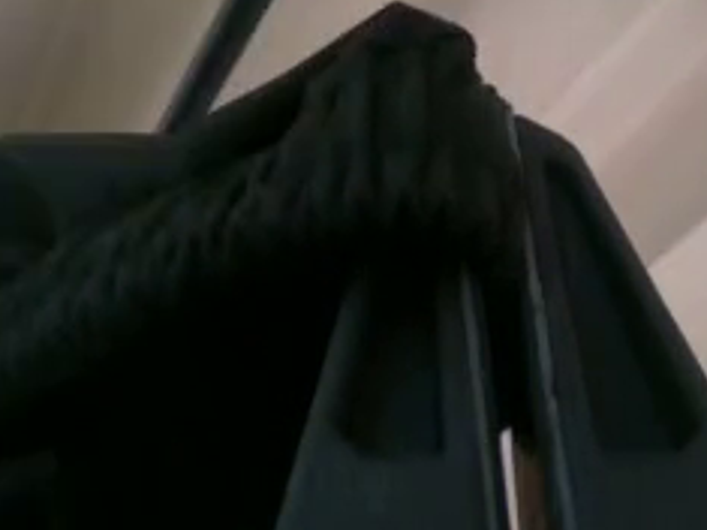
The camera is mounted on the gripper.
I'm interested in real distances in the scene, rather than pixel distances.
Query: What's the length of the vector from point 579,37 to point 633,185? Roughly is fine. Tell me briefly.
Result: About 126 mm.
Query: What's the length of the vector from point 70,109 to point 642,7? Roughly is fine. Tell me briefly.
Result: About 513 mm.
Query: What's the length of the vector from point 106,88 to point 103,103? Roughly is fine. Tell me briefly.
Result: About 17 mm.
Query: Is distance camera to point 633,185 smaller than 1600 mm?
Result: yes
Query: Next: point 579,37 or point 70,109, which is closer to the camera? Tell me briefly.
Result: Point 579,37, by the look of it.
